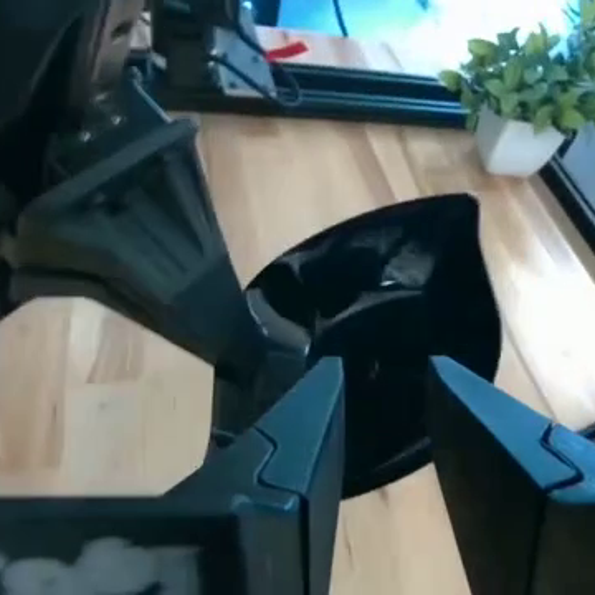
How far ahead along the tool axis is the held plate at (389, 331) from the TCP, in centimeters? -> 5.5 cm
